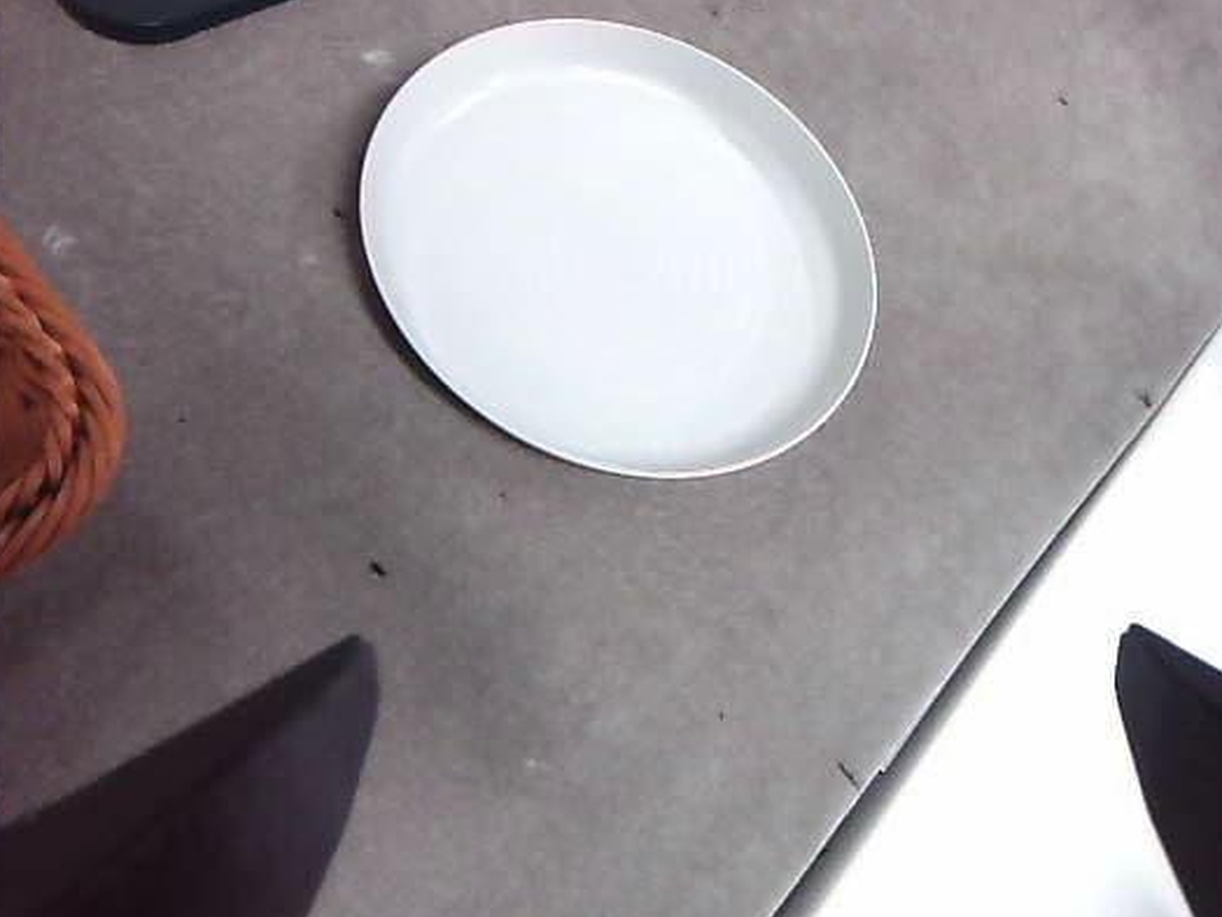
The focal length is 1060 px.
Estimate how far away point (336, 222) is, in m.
0.353
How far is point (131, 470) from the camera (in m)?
0.298
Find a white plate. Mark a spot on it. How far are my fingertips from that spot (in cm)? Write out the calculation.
Where the fingertips would meet: pixel (758, 659), depth ≈ 12.3 cm
White plate: pixel (619, 241), depth ≈ 38.7 cm
Forward = object depth − fingertip depth = 38.7 − 12.3 = 26.4 cm
Right of the fingertips ≈ -4.9 cm
Down from the fingertips ≈ -8.9 cm
Total distance = √(forward² + right² + down²) = √(26.4² + (-4.9)² + (-8.9)²) = 28.3 cm
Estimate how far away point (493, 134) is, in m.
0.384
